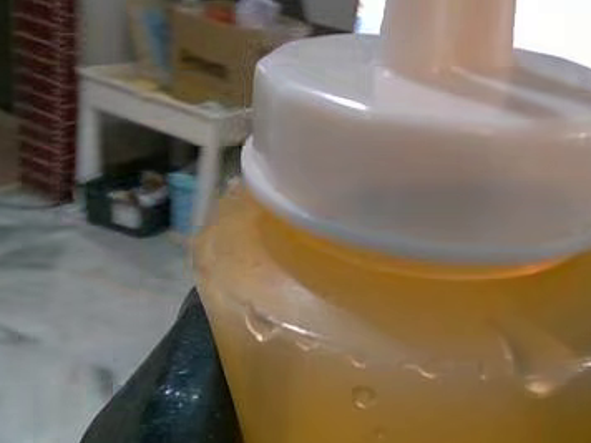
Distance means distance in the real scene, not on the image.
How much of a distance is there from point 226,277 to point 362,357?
1.6 centimetres

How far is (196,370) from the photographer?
6.2cm

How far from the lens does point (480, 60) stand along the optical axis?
0.064 metres

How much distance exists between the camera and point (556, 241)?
0.196 ft

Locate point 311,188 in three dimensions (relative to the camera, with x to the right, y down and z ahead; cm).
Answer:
(0.1, -0.3, 6.0)

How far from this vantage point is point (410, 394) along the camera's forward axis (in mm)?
55

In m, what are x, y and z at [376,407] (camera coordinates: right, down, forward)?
(0.007, 0.016, 0.056)

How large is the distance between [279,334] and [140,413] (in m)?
0.014

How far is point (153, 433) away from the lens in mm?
57

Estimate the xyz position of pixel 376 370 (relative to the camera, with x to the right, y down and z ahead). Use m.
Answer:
(0.007, 0.013, 0.055)

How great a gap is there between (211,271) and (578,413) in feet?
0.118

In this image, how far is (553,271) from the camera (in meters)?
0.062

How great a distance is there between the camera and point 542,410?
0.183ft

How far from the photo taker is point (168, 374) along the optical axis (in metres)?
0.063

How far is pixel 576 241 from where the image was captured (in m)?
0.061
